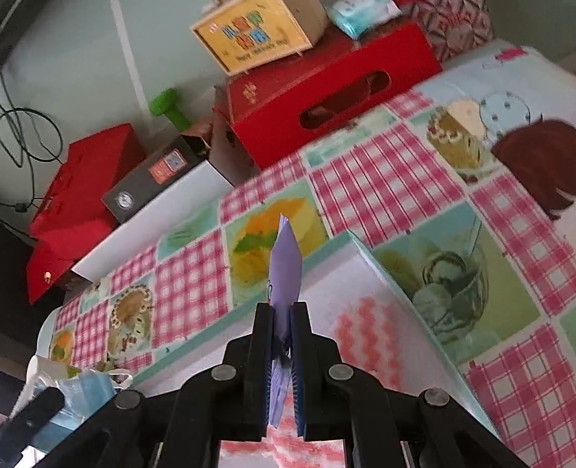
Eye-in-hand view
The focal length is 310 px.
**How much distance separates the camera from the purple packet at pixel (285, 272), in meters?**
0.132 m

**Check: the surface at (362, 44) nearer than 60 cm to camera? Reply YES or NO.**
YES

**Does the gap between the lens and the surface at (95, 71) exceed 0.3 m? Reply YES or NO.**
YES

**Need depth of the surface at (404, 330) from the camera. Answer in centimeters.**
19.6 cm

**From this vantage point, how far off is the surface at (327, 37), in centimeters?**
45.3 cm

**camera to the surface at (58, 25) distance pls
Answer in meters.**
0.424 m

